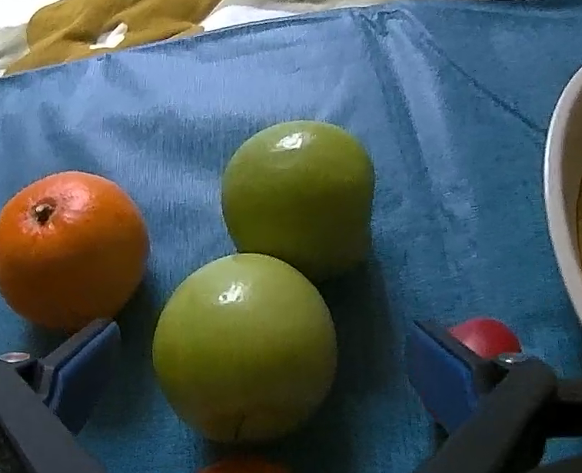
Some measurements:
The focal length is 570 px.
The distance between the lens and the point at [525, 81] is 24.0 centimeters.
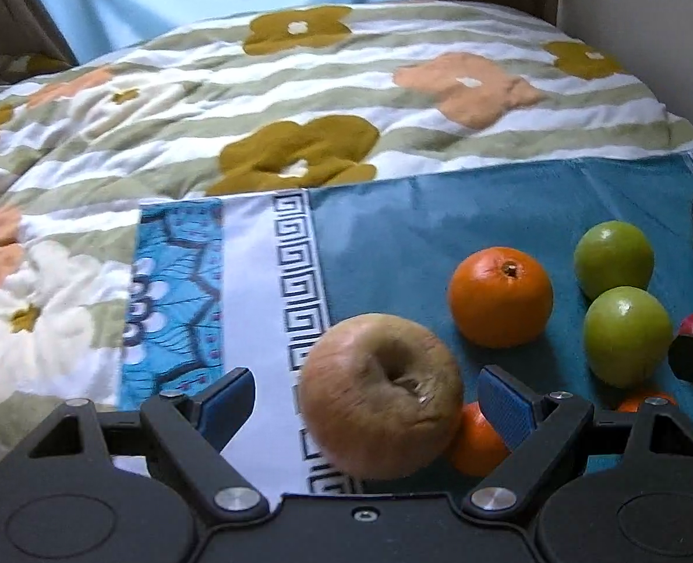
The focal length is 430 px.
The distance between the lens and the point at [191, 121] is 72.9 centimeters.
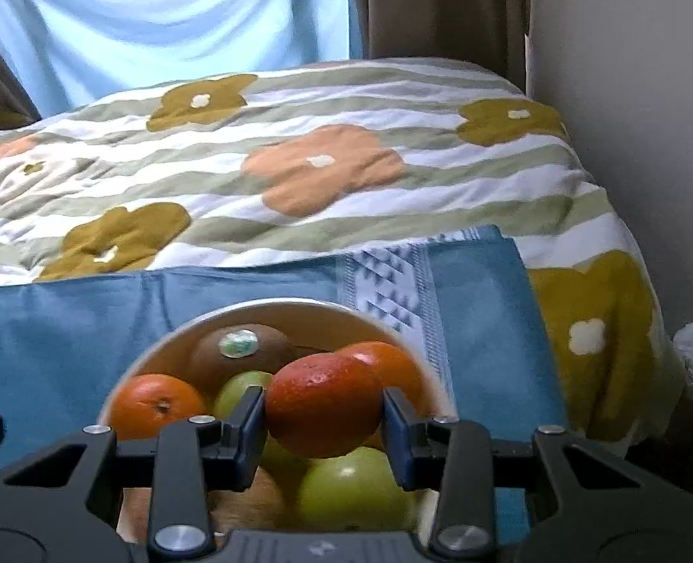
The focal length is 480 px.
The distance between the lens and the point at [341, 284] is 36.5 centimeters.
